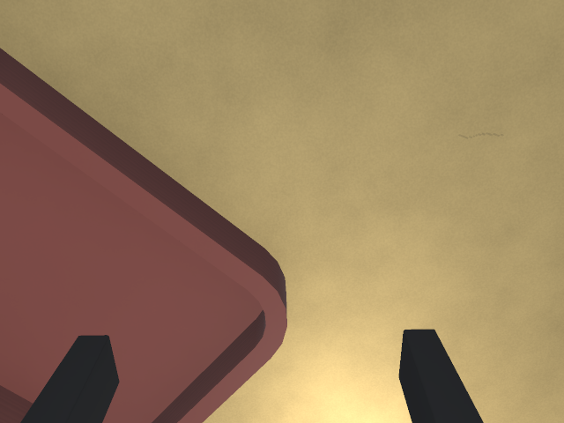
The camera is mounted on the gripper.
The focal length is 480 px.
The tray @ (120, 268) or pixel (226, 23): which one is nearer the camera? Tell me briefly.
That would be pixel (226, 23).
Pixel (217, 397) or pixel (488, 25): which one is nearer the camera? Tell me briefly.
That would be pixel (488, 25).
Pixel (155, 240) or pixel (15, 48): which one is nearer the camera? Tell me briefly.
That would be pixel (15, 48).
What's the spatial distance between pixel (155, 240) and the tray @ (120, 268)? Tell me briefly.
I get 20 millimeters.
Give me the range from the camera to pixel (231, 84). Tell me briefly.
It's roughly 168 millimeters from the lens.
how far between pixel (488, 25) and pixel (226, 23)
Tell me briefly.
Around 88 millimeters.
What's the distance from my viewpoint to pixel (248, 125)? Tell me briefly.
The depth is 174 millimeters.
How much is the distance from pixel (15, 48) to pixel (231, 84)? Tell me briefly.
approx 74 millimeters
